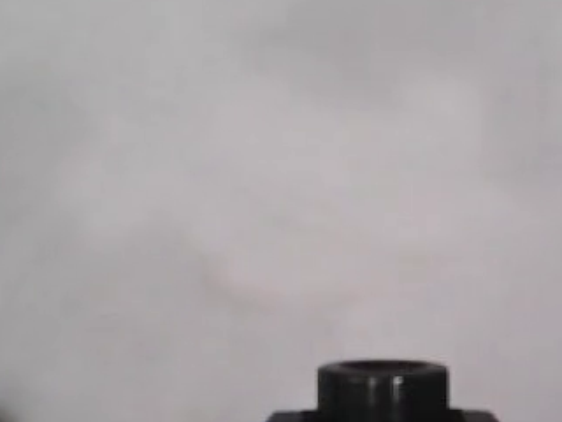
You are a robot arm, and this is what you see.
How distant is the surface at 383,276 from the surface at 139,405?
approximately 3.9 inches
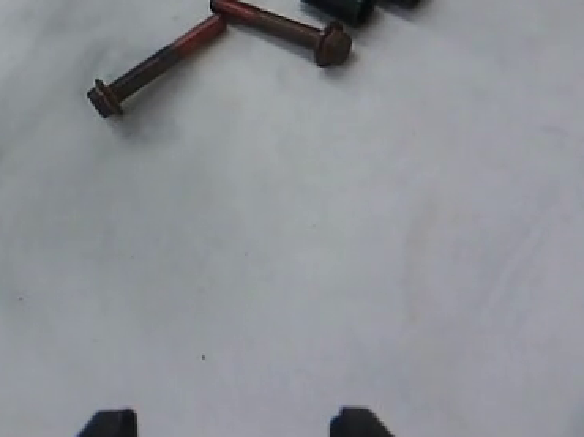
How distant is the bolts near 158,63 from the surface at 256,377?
approximately 6.0 inches
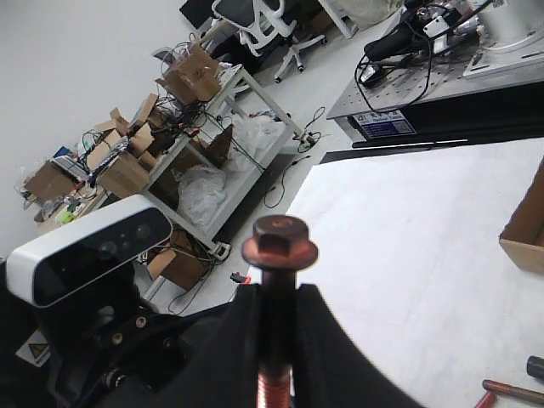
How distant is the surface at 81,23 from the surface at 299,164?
approximately 91.2 inches
